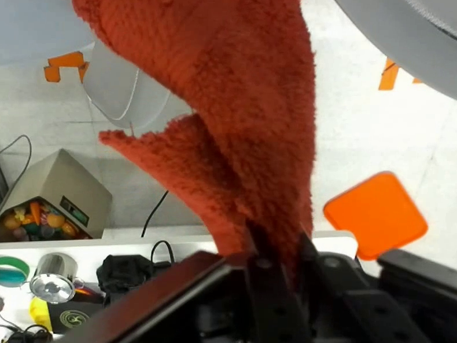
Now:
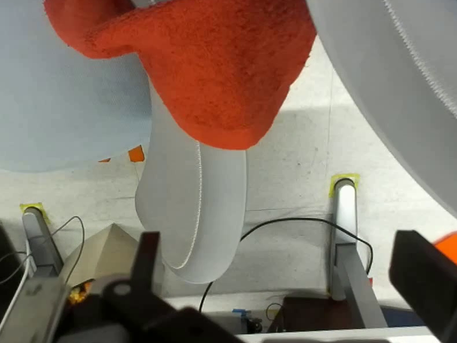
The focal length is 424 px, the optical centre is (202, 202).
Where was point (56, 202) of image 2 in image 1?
[2, 123]
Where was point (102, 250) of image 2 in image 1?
[50, 172]
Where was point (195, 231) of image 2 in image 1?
[135, 74]
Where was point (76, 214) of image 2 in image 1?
[24, 134]
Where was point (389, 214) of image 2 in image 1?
[325, 152]
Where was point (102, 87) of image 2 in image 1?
out of view
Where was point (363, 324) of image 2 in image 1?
hidden
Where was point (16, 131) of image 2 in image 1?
out of view
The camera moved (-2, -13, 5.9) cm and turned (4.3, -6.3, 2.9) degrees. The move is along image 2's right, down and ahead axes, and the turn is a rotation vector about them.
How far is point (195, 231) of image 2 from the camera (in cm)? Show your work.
Same point in image 1: (135, 74)
Lens distortion: small
Corrected for the turn = (135, 74) rotated by (-4.3, 6.3, -2.9) degrees = (178, 112)
Disparity in y = 112 - 231 = -119 px
Pixels from centre = 112 - 202 = -90 px
Depth = (focal length * move down - pixels from centre * move ahead) / disparity = (424 * (-13) - (-90) * 5.9) / (-119) = (-5512 - (-531)) / (-119) = -4981 / (-119) = 41.9 cm
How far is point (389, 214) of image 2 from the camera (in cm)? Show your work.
Same point in image 1: (325, 152)
Lens distortion: small
Corrected for the turn = (325, 152) rotated by (-4.3, 6.3, -2.9) degrees = (374, 175)
Disparity in y = 175 - 214 = -39 px
Pixels from centre = 175 - 202 = -27 px
Depth = (focal length * move down - pixels from centre * move ahead) / disparity = (424 * (-13) - (-27) * 5.9) / (-39) = (-5512 - (-159.3)) / (-39) = -5352.7 / (-39) = 137.2 cm
